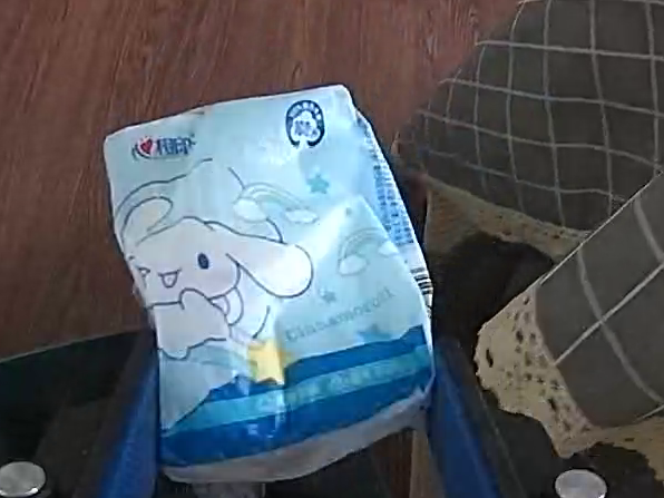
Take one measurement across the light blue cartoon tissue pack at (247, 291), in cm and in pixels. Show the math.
Real span: about 5.1 cm
Edges: (148, 311), (423, 257)
Span in the image = sqrt((423 - 148)^2 + (311 - 257)^2) = 280 px
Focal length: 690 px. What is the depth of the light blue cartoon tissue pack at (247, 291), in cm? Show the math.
Depth = focal length * real span / span in the image = 690 * 5.1 / 280 = 12.6 cm
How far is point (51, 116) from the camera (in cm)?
70.1
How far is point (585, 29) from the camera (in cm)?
37.1
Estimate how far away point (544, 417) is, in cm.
24.4
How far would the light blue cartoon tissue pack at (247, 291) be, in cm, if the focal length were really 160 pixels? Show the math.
Depth = focal length * real span / span in the image = 160 * 5.1 / 280 = 2.9 cm
